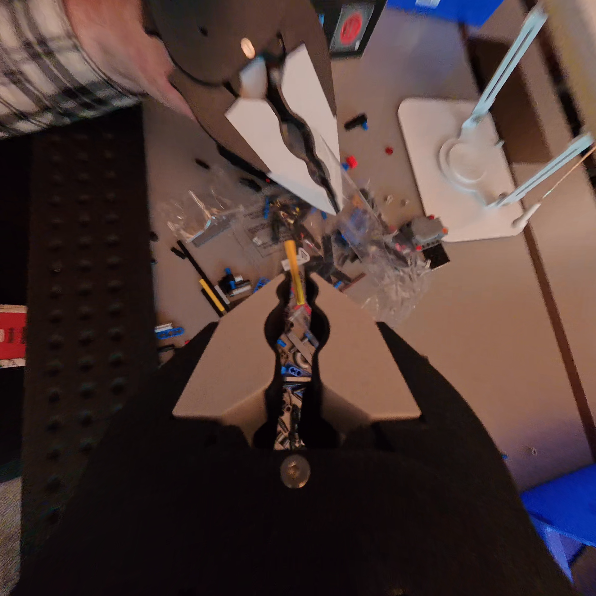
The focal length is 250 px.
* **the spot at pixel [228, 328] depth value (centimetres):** 9.0
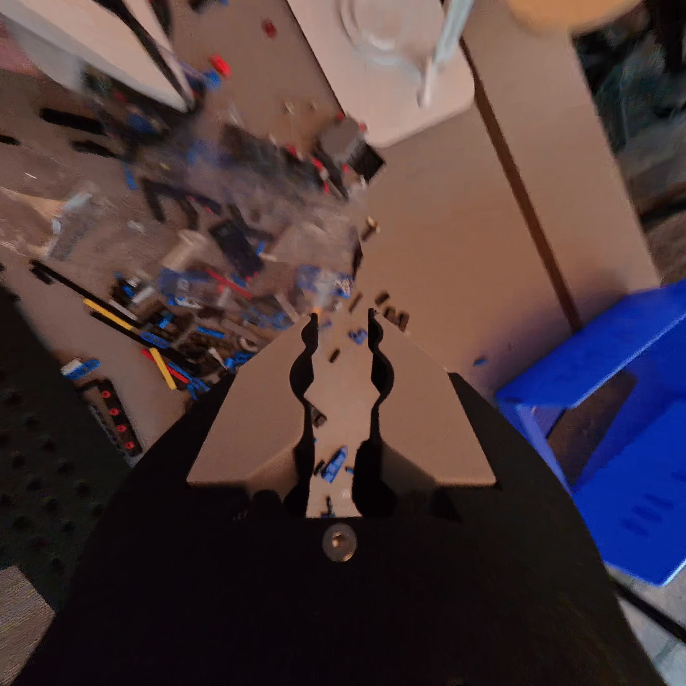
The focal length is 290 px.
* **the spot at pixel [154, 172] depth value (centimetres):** 25.8
